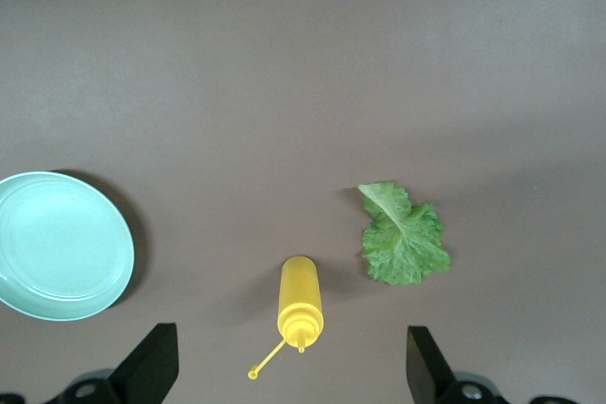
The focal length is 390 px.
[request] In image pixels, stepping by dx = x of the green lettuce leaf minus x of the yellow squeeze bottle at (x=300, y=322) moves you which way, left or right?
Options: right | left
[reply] right
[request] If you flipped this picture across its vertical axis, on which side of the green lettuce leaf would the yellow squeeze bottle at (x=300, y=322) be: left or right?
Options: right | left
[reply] right
